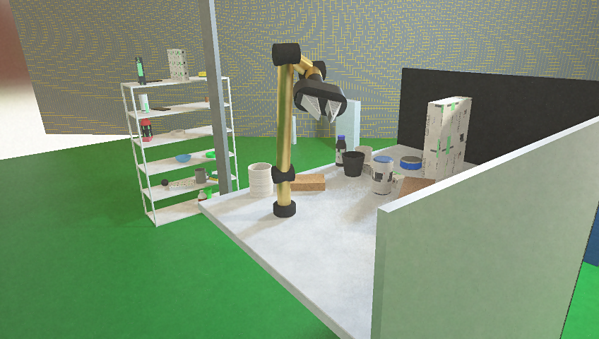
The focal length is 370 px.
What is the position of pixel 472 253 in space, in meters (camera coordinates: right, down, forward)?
(0.335, 0.164, 0.709)

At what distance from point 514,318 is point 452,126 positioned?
0.651m

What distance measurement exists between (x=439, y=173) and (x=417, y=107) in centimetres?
43.1

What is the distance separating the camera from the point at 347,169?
1.396 metres

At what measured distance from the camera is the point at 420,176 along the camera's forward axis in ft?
4.567

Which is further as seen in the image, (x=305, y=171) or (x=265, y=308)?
(x=265, y=308)

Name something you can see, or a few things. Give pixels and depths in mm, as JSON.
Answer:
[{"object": "bottle", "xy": [340, 150], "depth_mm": 1488}, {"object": "can", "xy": [410, 162], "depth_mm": 1440}, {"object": "box", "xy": [446, 136], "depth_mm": 1307}]

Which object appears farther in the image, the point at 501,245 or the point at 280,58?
the point at 280,58

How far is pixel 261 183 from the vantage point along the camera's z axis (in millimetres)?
1225

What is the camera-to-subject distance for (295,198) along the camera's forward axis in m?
1.236

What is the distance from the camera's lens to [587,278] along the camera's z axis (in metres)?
2.006

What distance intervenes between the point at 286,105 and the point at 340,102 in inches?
7.95

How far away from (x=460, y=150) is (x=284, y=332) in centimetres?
112.1

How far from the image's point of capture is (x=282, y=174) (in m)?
1.060

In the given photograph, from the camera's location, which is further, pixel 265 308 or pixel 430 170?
pixel 265 308

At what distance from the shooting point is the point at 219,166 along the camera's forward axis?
2766 millimetres

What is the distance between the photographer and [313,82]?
803 millimetres

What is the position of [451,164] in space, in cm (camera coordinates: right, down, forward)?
(57.8, -1.7, 138.9)
